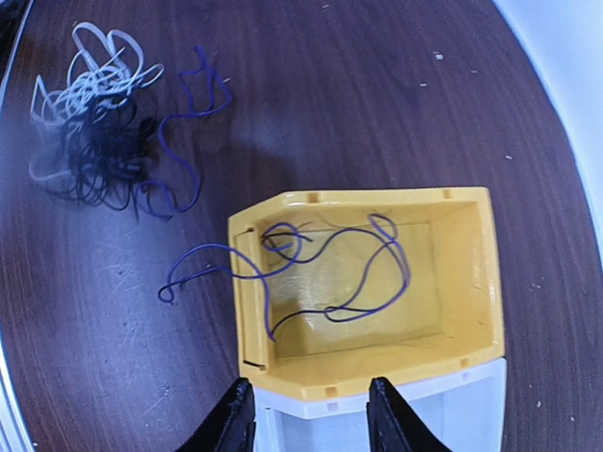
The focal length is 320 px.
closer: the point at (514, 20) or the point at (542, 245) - the point at (542, 245)
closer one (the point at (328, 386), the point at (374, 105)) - the point at (328, 386)
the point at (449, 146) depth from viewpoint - 29.0 centimeters
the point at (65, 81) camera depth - 26.0 centimeters
